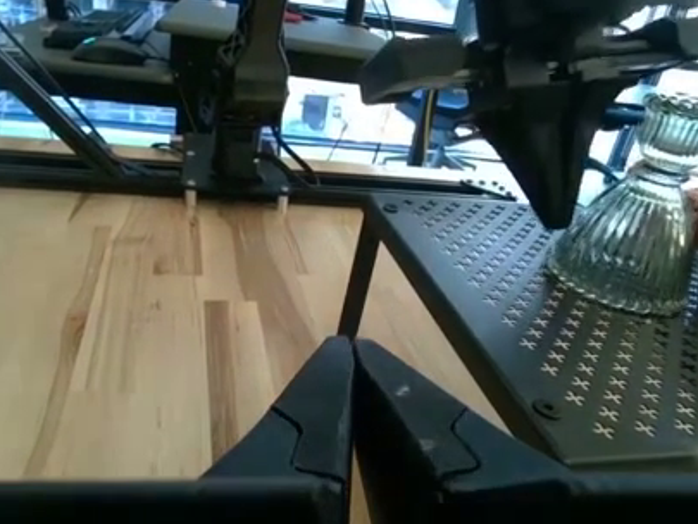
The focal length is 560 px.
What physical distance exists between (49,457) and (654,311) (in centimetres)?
31.5

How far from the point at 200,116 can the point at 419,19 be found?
2967 millimetres

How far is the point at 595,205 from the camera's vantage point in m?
0.281

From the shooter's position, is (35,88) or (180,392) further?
(35,88)

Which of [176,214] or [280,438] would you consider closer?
[280,438]

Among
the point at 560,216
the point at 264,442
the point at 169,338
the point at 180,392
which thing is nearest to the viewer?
the point at 264,442

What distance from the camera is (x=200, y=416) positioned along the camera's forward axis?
339mm

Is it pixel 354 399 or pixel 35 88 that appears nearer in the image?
pixel 354 399

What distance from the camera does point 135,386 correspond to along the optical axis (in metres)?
0.351

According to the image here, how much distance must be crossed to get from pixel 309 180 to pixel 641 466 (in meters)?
0.573

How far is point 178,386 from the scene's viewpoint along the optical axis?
358 mm

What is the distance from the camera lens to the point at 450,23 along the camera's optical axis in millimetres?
3559

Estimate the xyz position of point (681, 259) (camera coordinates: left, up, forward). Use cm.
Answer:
(-15.5, 0.1, 27.2)

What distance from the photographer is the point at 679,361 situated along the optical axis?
0.765 ft

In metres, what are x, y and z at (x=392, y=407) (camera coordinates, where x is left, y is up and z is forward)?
(-0.006, -0.019, 0.075)

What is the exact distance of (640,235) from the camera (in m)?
0.264

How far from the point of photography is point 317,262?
548mm

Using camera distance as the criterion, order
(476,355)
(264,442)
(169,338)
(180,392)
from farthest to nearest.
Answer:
(169,338) > (180,392) > (476,355) > (264,442)

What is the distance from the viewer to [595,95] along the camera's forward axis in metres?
0.282

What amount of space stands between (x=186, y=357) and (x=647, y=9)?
1.075 ft

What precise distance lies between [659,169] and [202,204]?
0.470 m

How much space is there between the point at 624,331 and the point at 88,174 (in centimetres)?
55.2

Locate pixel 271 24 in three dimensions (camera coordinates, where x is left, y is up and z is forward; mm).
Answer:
(80, 242, 564)
